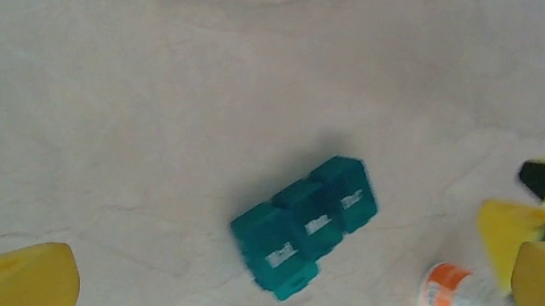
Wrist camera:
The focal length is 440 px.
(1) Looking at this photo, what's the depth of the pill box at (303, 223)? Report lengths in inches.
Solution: That's 9 inches.
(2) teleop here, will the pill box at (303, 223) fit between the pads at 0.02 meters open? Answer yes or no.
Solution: No.
